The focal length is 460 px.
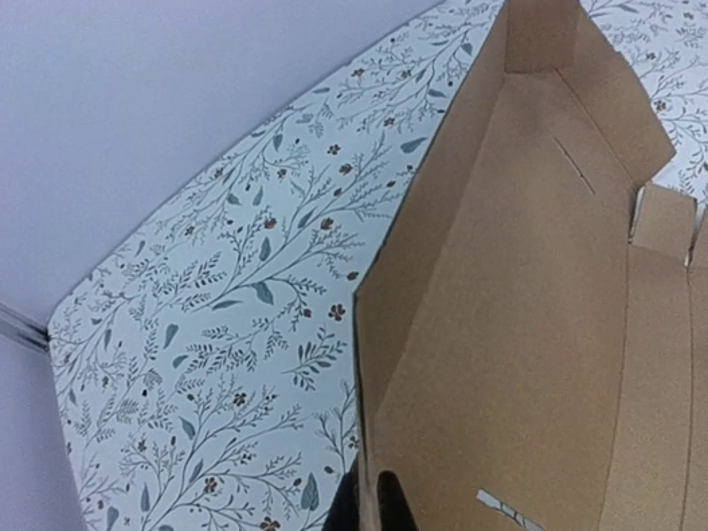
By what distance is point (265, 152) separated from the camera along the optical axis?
0.59m

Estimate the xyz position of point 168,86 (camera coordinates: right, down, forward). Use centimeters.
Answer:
(-23.6, -22.4, 51.9)

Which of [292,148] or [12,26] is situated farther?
[292,148]

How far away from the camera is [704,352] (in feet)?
0.85

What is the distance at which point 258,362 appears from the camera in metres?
0.44

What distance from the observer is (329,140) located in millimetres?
550

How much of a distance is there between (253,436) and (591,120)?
16.03 inches

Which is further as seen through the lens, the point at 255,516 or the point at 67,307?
the point at 67,307

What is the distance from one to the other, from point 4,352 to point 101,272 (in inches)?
7.99

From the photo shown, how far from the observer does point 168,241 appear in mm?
576

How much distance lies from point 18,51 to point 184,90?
0.22 metres

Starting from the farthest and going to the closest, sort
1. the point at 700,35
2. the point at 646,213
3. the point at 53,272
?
the point at 53,272
the point at 700,35
the point at 646,213

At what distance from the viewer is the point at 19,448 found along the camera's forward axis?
17.75 inches

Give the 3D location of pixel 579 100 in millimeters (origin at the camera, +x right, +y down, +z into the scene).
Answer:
(181, -132, 321)

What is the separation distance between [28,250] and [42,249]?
0.02 metres

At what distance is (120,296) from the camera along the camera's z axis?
0.56 meters

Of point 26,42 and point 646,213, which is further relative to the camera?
point 26,42

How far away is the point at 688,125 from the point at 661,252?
177mm

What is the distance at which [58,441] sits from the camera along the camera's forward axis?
524mm

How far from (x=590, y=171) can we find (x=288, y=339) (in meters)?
0.31

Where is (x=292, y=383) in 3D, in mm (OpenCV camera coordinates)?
(-57, 109, 412)

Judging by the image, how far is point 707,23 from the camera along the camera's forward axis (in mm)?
426

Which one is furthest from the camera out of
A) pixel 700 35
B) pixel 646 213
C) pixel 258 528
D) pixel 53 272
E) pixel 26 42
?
pixel 53 272
